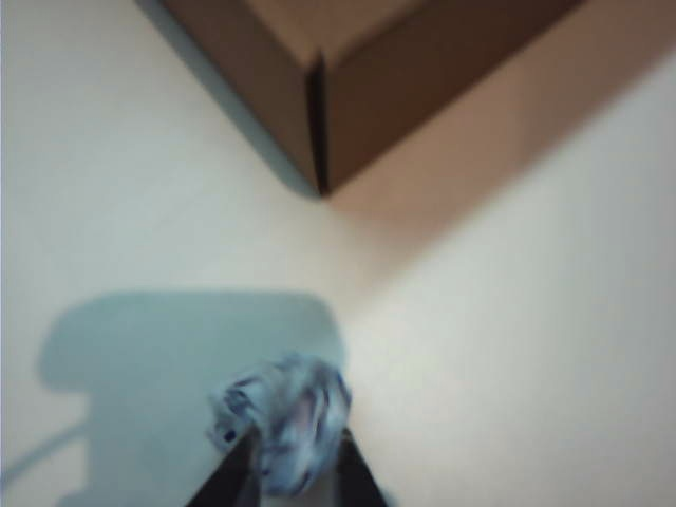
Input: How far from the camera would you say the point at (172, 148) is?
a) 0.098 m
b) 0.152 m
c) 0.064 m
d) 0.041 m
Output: b)
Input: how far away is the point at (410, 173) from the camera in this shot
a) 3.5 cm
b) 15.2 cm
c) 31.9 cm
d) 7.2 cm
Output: b)
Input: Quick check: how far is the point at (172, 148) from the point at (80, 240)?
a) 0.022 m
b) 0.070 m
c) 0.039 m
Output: c)
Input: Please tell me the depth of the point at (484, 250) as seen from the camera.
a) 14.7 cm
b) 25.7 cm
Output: a)
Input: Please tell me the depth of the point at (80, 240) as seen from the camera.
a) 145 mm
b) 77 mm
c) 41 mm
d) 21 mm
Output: a)
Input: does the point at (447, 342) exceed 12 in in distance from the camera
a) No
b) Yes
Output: a)
